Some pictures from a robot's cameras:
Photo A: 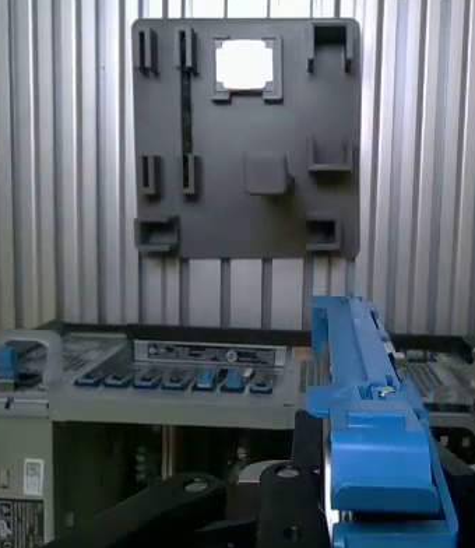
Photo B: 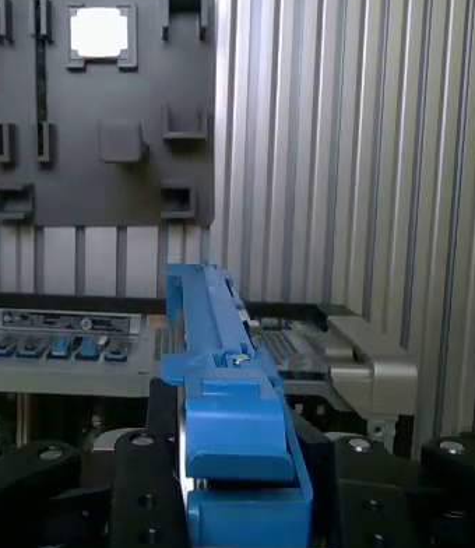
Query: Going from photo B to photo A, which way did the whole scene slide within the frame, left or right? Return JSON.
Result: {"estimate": "right"}
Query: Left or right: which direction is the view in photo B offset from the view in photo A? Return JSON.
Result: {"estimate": "right"}
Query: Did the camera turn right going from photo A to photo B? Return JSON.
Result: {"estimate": "yes"}
